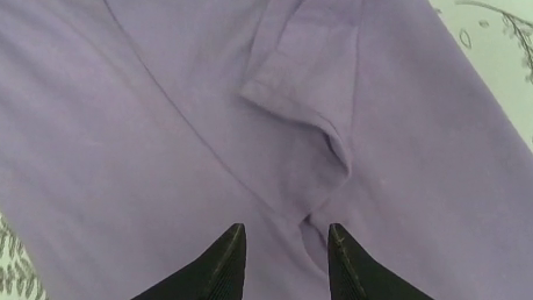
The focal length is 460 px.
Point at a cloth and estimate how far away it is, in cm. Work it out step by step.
Position in the image: (151, 81)
Edges: (34, 261), (430, 8)
Apparent size = sqrt((430 - 34)^2 + (261 - 8)^2) = 470 px
Actual size: about 22.8 cm
Depth = focal length * actual size / apparent size = 460 * 22.8 / 470 = 22.3 cm
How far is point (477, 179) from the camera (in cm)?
21.1
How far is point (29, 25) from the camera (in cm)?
22.7
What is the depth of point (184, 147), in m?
0.221
